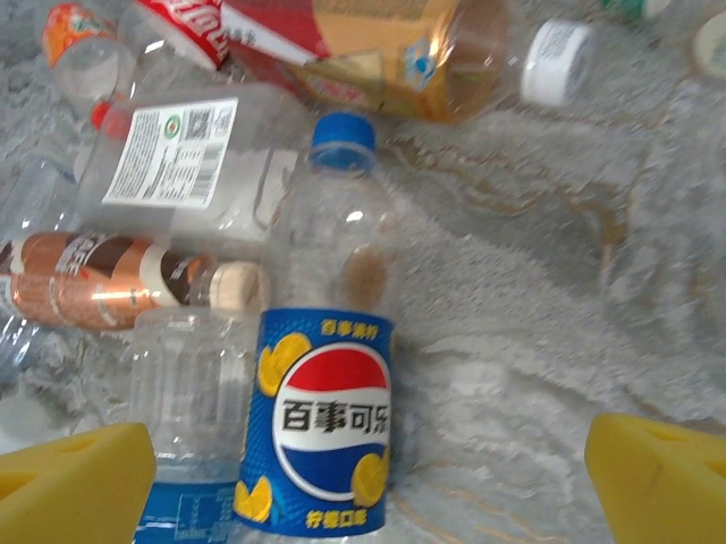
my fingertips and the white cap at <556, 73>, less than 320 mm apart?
Yes.
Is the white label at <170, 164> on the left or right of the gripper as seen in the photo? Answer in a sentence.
Relative to the end effector, the white label at <170, 164> falls on the left.
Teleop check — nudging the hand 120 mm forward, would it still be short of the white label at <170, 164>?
Yes.
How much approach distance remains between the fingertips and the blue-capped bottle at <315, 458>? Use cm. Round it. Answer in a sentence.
Counting only the direction the gripper points, the blue-capped bottle at <315, 458> is ahead of the jaw tips by 4 cm.
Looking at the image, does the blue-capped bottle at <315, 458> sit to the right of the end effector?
No.
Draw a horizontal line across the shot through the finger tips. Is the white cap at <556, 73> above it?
Yes.
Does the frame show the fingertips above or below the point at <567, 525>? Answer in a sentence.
In the frame, the fingertips are above the point at <567, 525>.
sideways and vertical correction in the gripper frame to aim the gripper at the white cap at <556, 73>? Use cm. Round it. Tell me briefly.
You'd move 7 cm to the right and 7 cm up.
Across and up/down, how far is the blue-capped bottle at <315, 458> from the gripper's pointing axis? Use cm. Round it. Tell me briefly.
It's 2 cm to the left and 5 cm down.
